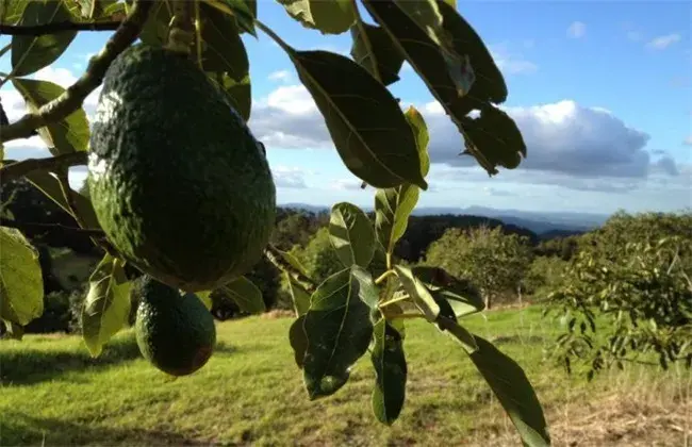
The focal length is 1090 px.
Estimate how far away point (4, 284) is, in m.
0.716
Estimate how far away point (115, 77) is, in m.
0.509
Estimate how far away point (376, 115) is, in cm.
51.2
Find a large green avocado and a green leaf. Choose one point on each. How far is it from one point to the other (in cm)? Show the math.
Large green avocado: at (177, 174), depth ≈ 48.3 cm
Green leaf: at (402, 194), depth ≈ 70.8 cm
Gap across the image ≈ 11.2 cm
Depth gap = 70.8 - 48.3 = 22.5 cm
Distance = sqrt(gap across the image^2 + depth gap^2) = sqrt(11.2^2 + 22.5^2) = 25.1 cm
